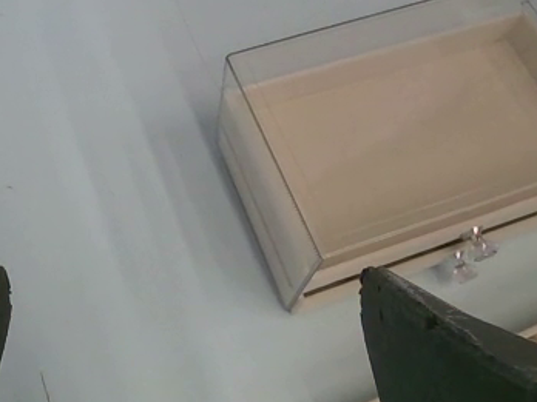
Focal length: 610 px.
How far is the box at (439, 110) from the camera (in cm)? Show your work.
True size ≈ 14.7 cm
Opposite edges: (405, 8), (480, 228)
Size in pixels = sqrt((480 - 405)^2 + (228 - 8)^2) = 232 px
Depth = focal length * true size / size in pixels = 610 * 14.7 / 232 = 38.7 cm
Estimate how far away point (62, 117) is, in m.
0.451
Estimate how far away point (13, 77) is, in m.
0.464
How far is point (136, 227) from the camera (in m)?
0.416
